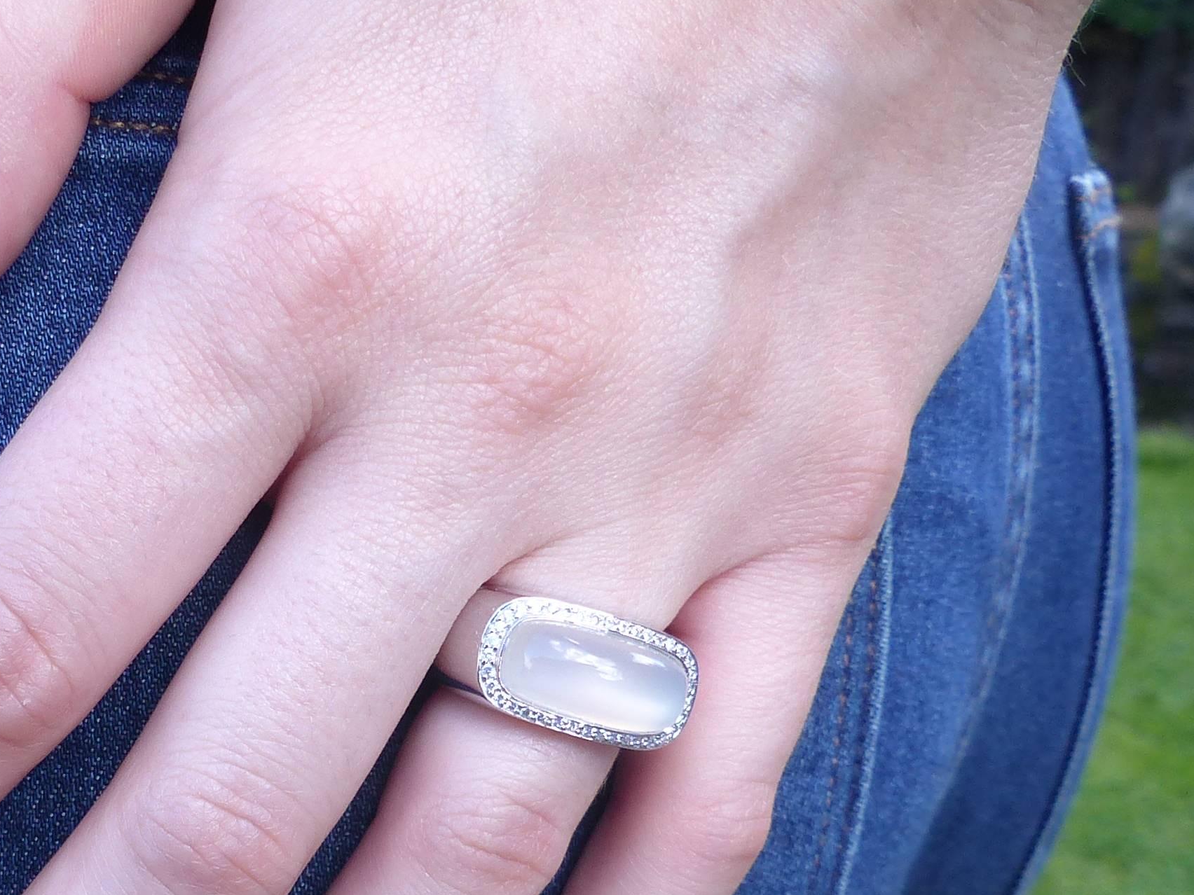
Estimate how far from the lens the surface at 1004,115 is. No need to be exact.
about 25 cm
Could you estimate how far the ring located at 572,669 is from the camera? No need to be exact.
about 25 cm
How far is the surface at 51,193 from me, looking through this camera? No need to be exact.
about 24 cm
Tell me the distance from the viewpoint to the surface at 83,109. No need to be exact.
about 24 cm
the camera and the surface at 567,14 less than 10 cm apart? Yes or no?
no
